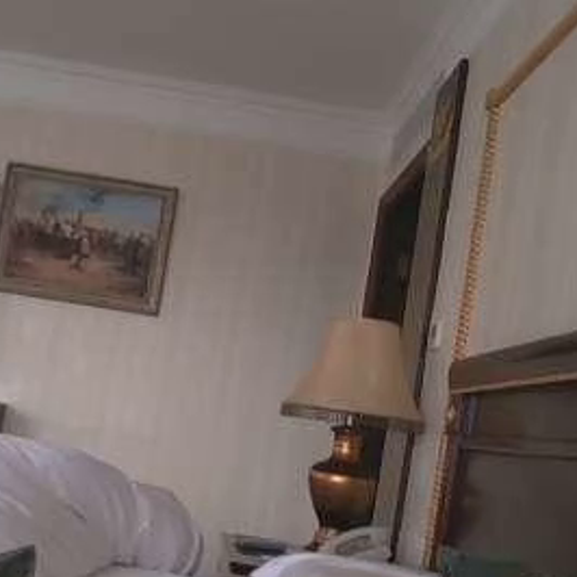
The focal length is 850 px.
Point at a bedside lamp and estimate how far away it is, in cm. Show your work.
Pixel: (354, 389)
Edge pixels: (332, 328), (372, 504)
Span in the image = sqrt((372 - 332)^2 + (504 - 328)^2) = 180 px
True span: about 54.5 cm
Distance = focal length * true span / span in the image = 850 * 54.5 / 180 = 257.4 cm
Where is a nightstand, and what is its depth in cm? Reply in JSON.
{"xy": [244, 552], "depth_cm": 238.3}
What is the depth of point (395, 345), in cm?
258.3
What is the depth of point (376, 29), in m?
3.194
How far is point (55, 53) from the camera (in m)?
3.869
